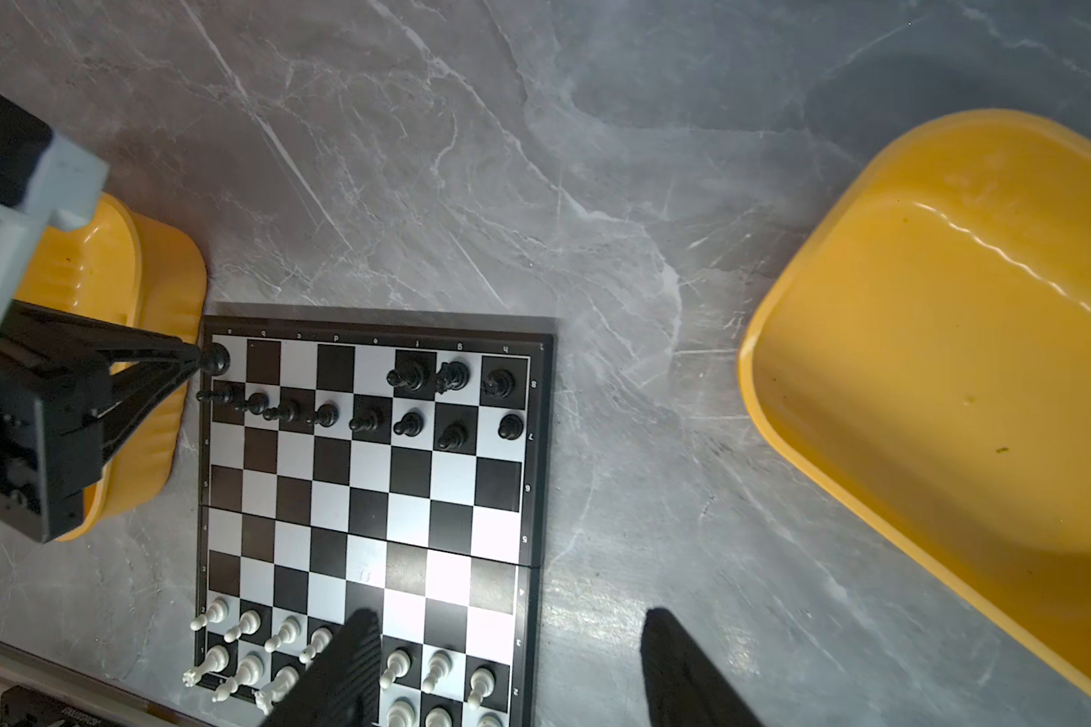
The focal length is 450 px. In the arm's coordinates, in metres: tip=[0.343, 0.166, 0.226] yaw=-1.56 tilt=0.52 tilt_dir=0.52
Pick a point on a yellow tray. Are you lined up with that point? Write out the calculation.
Yellow tray: at (956, 348)
Spot straight below the gripper: (593, 449)
Gap right in the image ≈ 0.196 m
Gap up in the image ≈ 0.061 m
Image right, in the arm's axes = (cos(yaw), sin(yaw)) = (cos(-1.56), sin(-1.56)) = (0.011, -1.000)
Image up, in the arm's axes = (-sin(yaw), cos(yaw)) = (1.000, 0.011)
Move = gap right × image right + gap up × image up = 0.196 × (0.011, -1.000) + 0.061 × (1.000, 0.011) = (0.063, -0.195) m
Target = tip + move = (0.343, 0.166) + (0.063, -0.195) = (0.406, -0.029) m
Length of the move = √(0.063² + (-0.195)²) = 0.205 m
Lined up (within 0.02 m)? 0.205 ≥ 0.02, so no
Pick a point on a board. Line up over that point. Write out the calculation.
Board: at (343, 519)
Spot straight below the gripper: (593, 449)
Gap right in the image ≈ -0.178 m
Gap up in the image ≈ -0.052 m
Image right, in the arm's axes = (cos(yaw), sin(yaw)) = (cos(-1.56), sin(-1.56)) = (0.011, -1.000)
Image up, in the arm's axes = (-sin(yaw), cos(yaw)) = (1.000, 0.011)
Move = gap right × image right + gap up × image up = -0.178 × (0.011, -1.000) + (-0.052) × (1.000, 0.011) = (-0.054, 0.177) m
Target = tip + move = (0.343, 0.166) + (-0.054, 0.177) = (0.289, 0.343) m
Length of the move = √((-0.054)² + 0.177²) = 0.185 m
Lined up before the move (within 0.02 m)? 0.185 ≥ 0.02, so no
